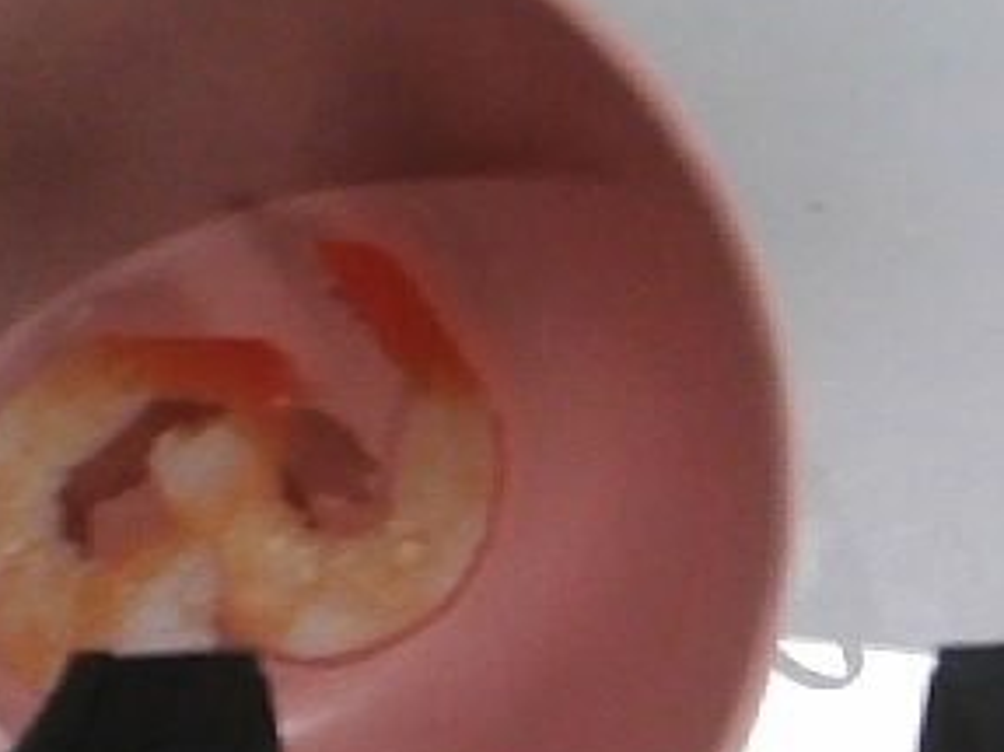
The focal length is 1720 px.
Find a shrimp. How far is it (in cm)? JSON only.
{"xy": [239, 564], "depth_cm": 21.9}
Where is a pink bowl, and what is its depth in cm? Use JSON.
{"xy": [47, 89], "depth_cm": 20.7}
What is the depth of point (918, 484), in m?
0.238
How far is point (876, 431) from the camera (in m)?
0.238
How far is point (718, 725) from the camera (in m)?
0.179
